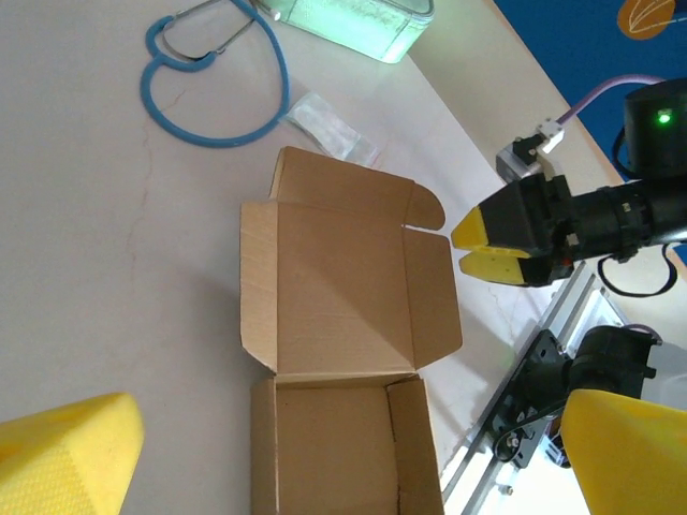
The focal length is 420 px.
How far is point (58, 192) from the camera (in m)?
0.347
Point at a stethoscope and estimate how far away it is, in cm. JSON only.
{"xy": [191, 64], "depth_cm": 45.9}
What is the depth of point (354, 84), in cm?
59.9
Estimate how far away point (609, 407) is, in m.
0.079
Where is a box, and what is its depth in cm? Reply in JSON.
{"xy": [349, 303], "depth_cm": 38.5}
